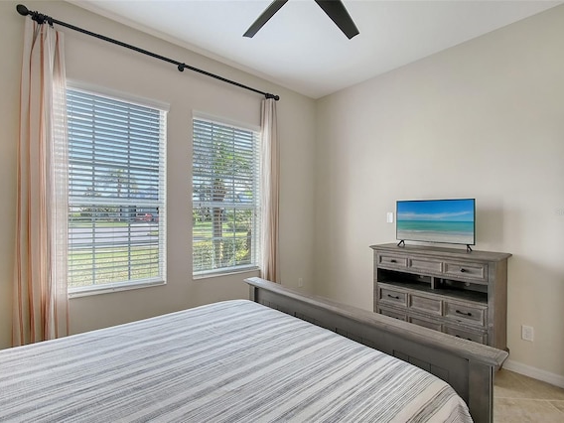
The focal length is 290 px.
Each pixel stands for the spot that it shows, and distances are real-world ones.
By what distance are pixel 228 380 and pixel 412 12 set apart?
2825mm

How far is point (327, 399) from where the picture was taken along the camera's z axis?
933mm

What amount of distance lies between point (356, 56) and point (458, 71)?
96 centimetres

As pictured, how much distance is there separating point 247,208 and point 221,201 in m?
0.36

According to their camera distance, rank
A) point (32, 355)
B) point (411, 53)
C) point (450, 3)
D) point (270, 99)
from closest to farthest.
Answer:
point (32, 355) → point (450, 3) → point (411, 53) → point (270, 99)

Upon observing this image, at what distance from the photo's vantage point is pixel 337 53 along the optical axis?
9.57ft

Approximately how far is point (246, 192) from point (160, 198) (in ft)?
3.29

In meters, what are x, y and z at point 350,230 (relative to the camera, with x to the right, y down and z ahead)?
(0.85, 0.24, 3.68)

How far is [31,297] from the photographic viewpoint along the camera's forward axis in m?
1.94

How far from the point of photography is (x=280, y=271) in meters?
3.68

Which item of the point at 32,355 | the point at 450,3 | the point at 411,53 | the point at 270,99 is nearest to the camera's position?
the point at 32,355

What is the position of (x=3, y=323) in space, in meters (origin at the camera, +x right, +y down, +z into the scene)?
(-1.91, 0.77, 1.92)

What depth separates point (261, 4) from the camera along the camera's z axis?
221 centimetres

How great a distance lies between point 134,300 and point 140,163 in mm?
1216

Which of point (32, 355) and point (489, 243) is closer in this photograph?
point (32, 355)

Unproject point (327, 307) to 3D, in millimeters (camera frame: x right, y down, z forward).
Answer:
(251, 538, 1632)

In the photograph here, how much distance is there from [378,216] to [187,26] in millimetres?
2726

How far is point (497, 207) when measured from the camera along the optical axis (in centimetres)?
257

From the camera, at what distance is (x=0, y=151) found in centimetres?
191

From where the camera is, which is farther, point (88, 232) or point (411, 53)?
point (411, 53)

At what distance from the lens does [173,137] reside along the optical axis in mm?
2726

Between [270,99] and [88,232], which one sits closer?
[88,232]

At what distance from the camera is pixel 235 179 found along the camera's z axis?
325 cm
